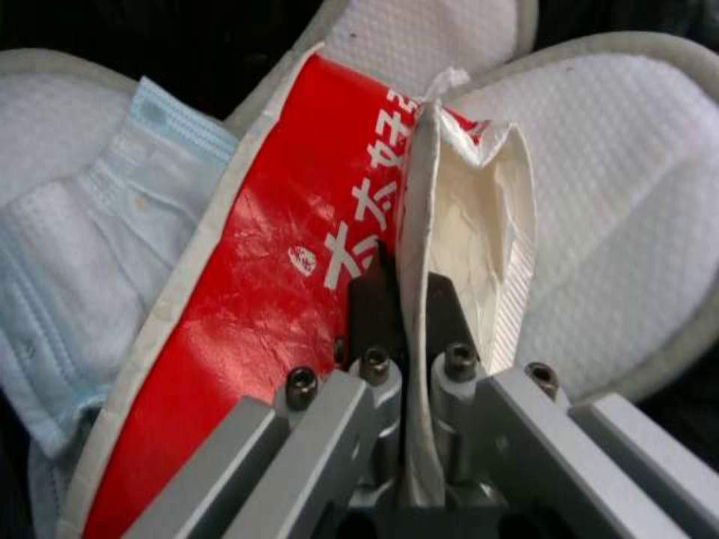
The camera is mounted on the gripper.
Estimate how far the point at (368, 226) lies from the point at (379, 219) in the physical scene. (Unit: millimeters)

About 5 mm.

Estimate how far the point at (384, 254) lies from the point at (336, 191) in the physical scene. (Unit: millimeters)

About 27 mm.

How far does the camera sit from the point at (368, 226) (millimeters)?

About 147 mm.

